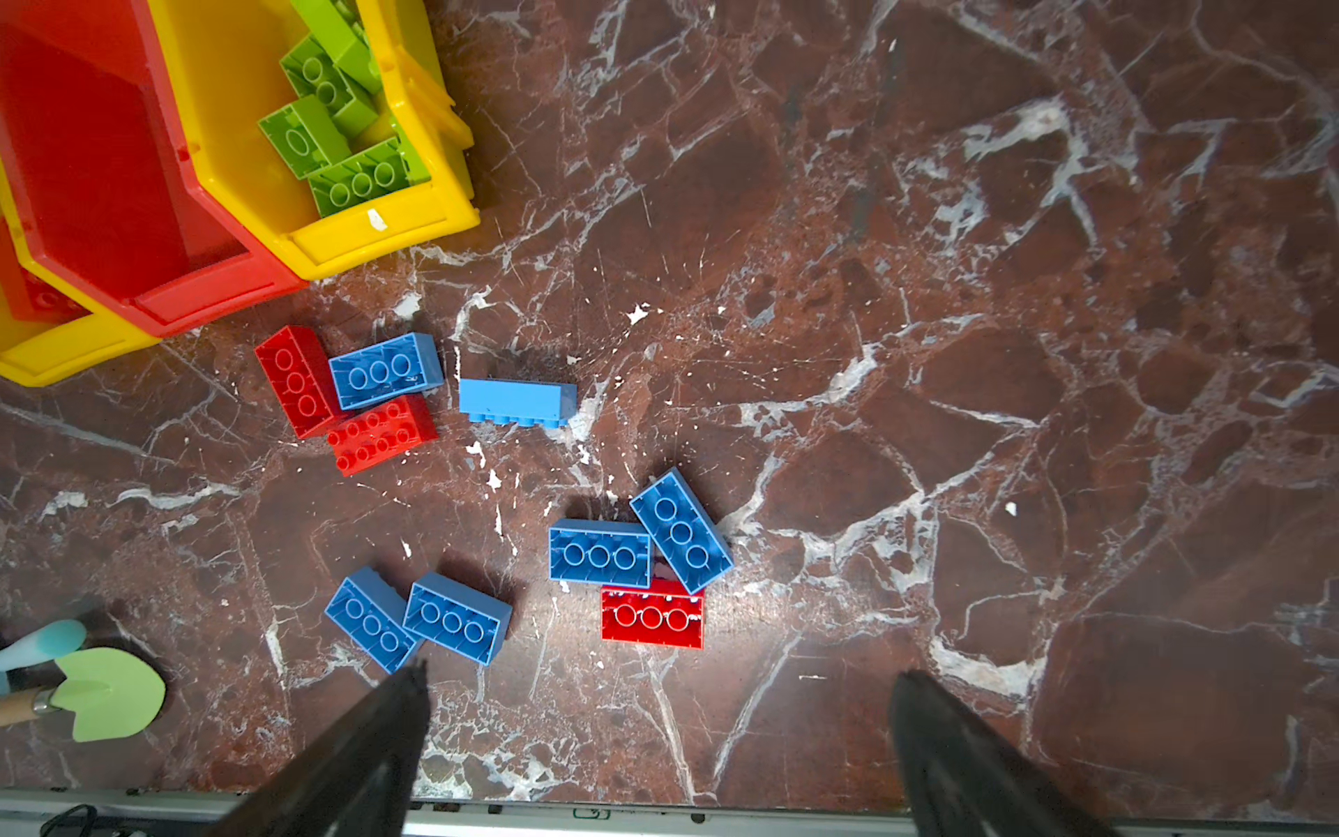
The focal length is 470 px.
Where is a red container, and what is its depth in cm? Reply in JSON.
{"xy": [127, 231], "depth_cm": 30.9}
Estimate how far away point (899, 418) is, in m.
0.276
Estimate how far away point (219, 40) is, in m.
0.265
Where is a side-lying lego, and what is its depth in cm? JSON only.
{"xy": [597, 550], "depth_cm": 29.5}
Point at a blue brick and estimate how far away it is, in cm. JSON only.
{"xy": [365, 608], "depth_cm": 32.2}
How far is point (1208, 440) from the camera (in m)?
0.252
